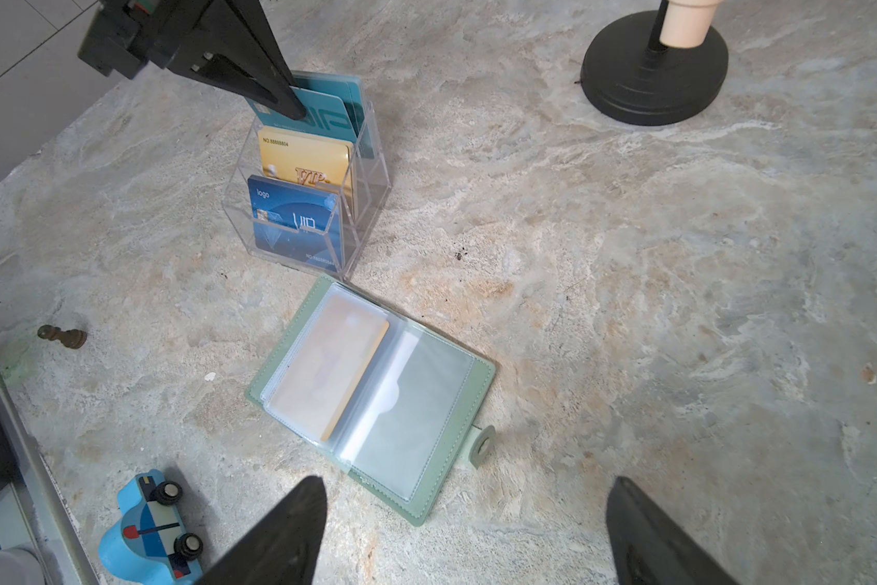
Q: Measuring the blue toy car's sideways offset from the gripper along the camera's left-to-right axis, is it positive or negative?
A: negative
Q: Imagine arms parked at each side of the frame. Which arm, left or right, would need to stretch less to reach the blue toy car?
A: left
